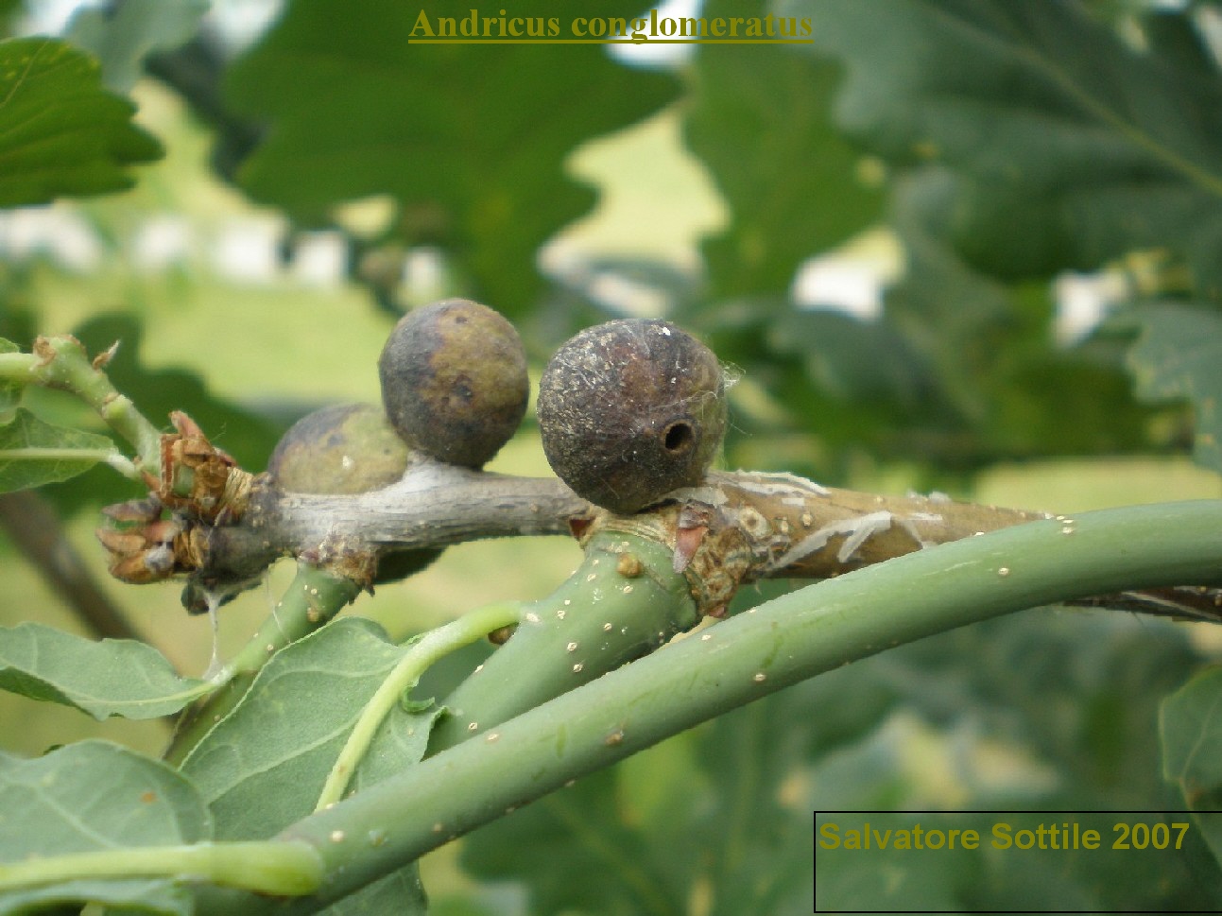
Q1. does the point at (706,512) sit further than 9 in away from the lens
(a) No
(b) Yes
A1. (a) No

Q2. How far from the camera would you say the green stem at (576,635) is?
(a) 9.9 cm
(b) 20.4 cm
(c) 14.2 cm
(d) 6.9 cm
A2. (a) 9.9 cm

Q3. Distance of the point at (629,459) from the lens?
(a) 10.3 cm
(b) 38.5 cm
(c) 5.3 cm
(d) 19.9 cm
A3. (a) 10.3 cm

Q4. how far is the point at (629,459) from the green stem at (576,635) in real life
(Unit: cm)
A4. 1.1 cm

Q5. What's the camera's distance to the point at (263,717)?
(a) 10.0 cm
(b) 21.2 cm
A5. (a) 10.0 cm

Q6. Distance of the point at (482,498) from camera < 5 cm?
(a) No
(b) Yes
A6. (a) No

